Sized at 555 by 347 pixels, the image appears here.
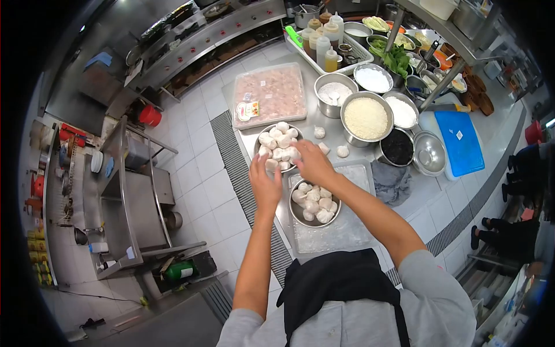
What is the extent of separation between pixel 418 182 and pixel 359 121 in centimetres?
32.3

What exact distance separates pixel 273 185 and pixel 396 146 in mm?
399

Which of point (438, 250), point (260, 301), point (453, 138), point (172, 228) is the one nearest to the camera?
point (260, 301)

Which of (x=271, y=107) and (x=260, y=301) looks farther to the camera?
(x=271, y=107)

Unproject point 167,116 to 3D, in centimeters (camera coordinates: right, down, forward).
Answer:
(-151.5, -83.1, 166.4)

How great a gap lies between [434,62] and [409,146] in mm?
509

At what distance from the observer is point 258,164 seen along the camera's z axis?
0.460 m

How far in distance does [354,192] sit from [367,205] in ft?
0.140

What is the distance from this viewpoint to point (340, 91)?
1.888 feet

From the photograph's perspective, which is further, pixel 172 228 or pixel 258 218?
pixel 172 228

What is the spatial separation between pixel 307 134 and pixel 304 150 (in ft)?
0.660

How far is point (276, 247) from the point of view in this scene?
0.777 meters

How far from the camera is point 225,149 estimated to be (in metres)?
1.476

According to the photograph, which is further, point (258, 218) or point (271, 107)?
point (271, 107)

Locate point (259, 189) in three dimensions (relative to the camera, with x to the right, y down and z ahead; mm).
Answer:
(-80, 13, 442)

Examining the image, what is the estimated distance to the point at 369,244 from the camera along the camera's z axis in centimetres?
56.7

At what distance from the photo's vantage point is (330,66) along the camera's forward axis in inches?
22.15

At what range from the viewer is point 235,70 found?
1.524 meters

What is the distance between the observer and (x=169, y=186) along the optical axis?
57.91 inches

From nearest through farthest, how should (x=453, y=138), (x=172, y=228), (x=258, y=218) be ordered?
(x=258, y=218) → (x=453, y=138) → (x=172, y=228)

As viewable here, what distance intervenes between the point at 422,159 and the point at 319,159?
0.419m

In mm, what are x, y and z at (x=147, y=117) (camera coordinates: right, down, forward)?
(-1741, -804, 1512)

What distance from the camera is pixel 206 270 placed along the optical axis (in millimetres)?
1267
